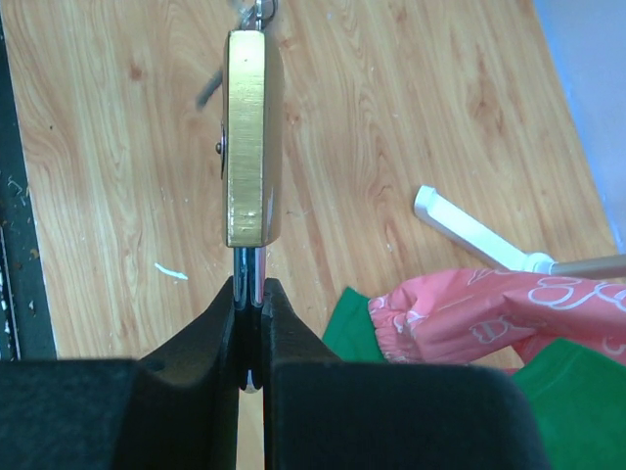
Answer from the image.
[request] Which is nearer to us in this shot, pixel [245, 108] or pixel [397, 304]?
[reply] Pixel [245, 108], it seems.
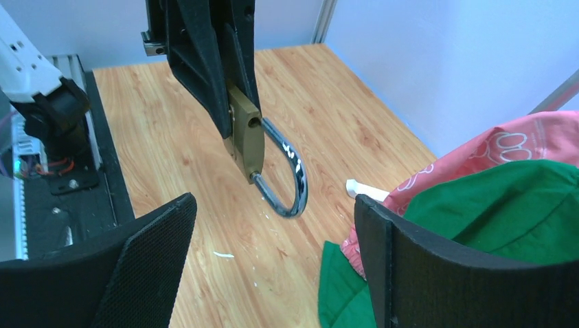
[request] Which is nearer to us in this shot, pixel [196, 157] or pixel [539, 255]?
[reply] Pixel [539, 255], it seems.
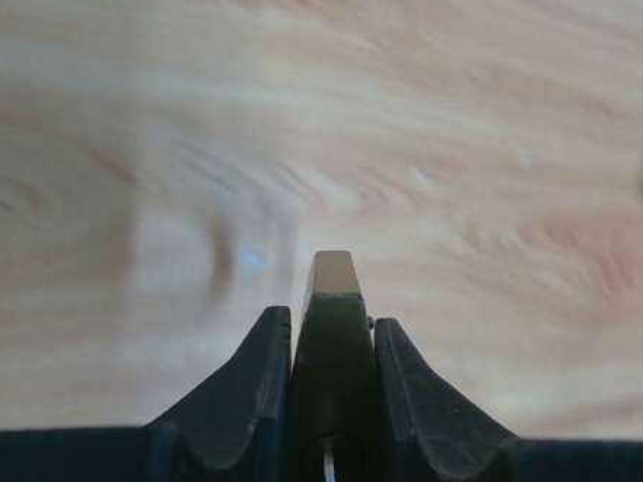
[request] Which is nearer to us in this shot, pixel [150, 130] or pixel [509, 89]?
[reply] Pixel [150, 130], it seems.
